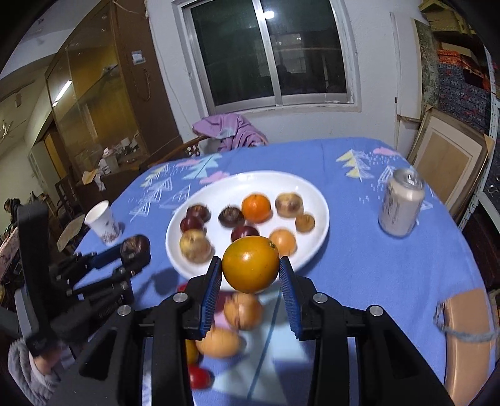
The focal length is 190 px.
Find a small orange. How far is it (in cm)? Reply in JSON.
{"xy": [256, 206], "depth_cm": 29.4}
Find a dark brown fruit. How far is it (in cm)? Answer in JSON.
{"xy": [240, 230], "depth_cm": 25.5}
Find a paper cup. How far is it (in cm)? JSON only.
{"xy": [99, 219], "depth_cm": 31.3}
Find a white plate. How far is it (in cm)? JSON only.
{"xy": [230, 190], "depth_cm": 38.5}
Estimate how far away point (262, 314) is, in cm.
18.6
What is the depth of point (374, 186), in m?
0.333
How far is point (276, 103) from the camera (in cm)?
124.7
